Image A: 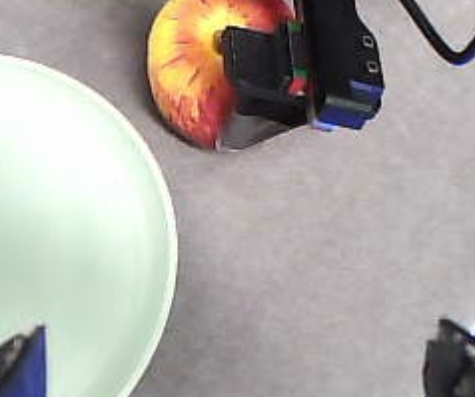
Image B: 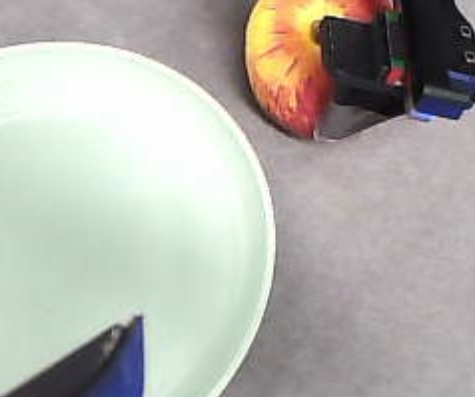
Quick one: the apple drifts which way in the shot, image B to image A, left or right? left
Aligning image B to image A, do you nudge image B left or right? left
